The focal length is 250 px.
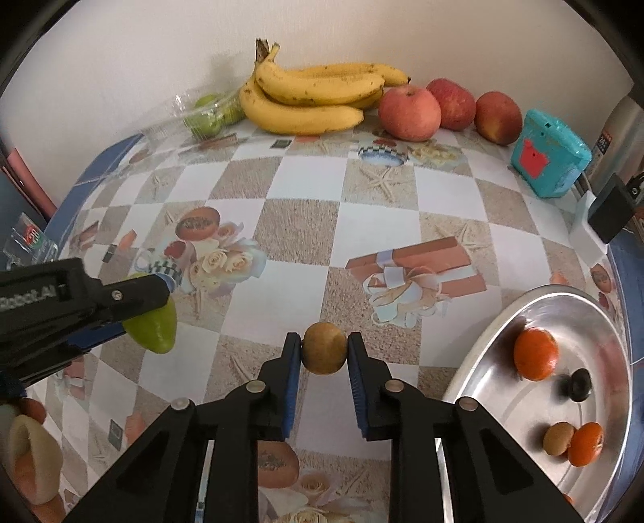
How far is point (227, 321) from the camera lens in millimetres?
163

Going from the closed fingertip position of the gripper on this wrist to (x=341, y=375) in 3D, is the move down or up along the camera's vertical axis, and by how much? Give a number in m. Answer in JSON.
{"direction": "down", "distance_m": 0.023}

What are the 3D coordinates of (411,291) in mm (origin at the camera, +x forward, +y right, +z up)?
(158, 61, -10)

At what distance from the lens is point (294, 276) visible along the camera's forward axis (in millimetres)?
173

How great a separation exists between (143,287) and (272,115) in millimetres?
245

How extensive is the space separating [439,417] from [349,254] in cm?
12.9

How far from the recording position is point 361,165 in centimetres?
21.9

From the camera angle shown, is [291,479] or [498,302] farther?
[498,302]

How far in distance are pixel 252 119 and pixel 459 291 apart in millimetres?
299

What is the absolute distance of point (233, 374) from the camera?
14.5cm

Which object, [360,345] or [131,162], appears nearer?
[360,345]

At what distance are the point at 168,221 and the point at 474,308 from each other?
11.28 inches

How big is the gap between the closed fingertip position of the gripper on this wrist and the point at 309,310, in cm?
3.5

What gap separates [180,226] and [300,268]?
13.6 cm

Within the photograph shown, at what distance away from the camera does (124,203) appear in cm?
24.7

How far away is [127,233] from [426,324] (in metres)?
0.31

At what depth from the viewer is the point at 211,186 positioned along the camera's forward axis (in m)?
0.23

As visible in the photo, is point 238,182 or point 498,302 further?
point 238,182

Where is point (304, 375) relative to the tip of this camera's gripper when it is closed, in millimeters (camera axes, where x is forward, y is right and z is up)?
(12, -11, -24)

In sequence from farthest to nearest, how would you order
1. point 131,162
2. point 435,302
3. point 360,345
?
point 131,162
point 435,302
point 360,345

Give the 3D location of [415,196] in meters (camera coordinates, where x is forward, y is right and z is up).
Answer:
(0.196, 0.083, 0.070)

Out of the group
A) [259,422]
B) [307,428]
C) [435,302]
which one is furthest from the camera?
[435,302]

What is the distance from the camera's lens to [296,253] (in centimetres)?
18.1

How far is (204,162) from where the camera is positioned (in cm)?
25.5

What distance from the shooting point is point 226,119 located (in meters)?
0.28

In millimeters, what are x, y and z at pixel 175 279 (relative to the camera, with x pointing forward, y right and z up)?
(184, -123, -2)

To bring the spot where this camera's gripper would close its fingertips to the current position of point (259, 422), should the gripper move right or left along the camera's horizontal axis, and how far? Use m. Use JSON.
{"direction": "left", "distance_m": 0.020}
